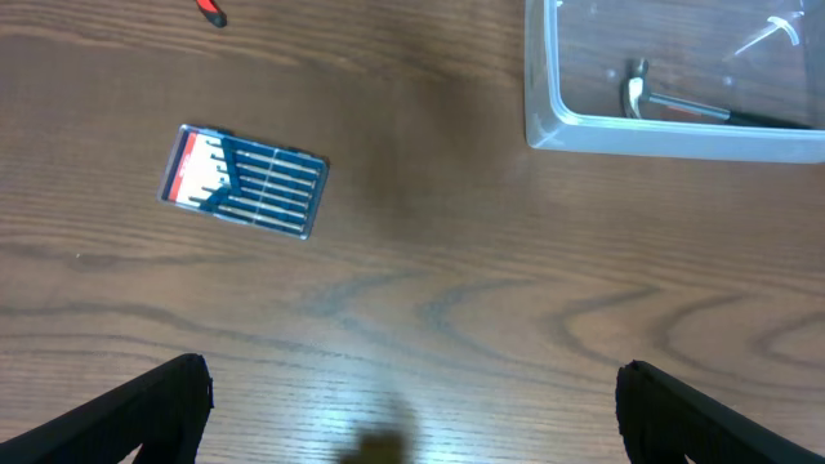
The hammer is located three hundred ninety-nine millimetres from the end effector's fingertips.
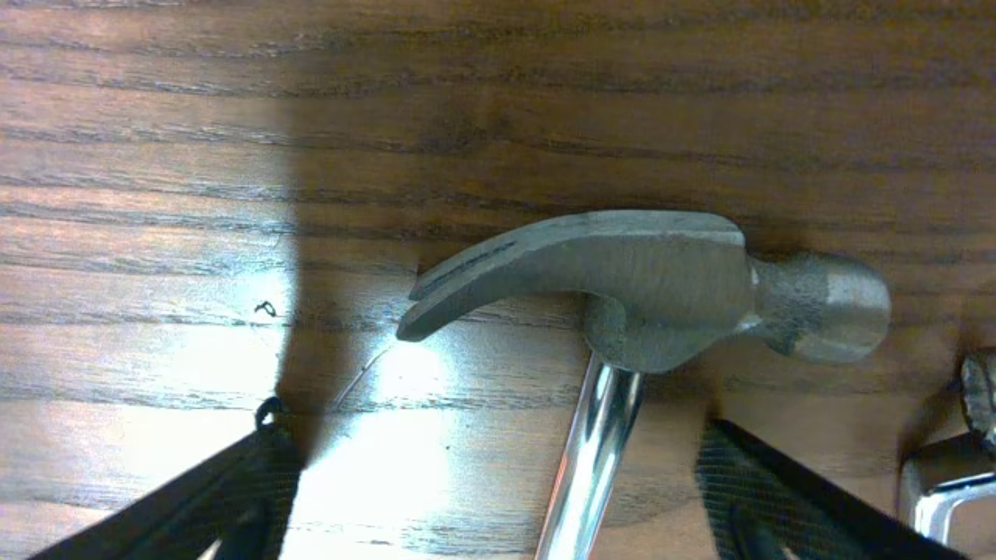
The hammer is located forty-nine millimetres from the end effector's fingertips.
